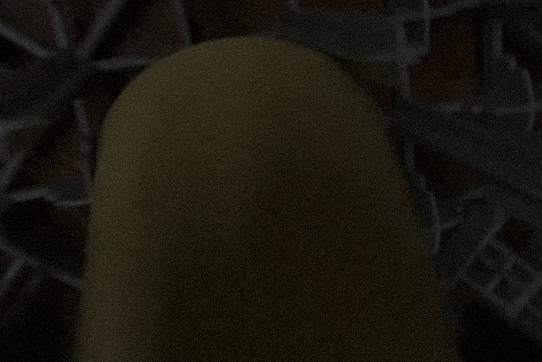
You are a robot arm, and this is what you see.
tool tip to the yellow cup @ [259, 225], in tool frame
To touch the yellow cup @ [259, 225], the robot must shift its gripper 0.1 centimeters right, 2.8 centimeters up and 0.8 centimeters back.
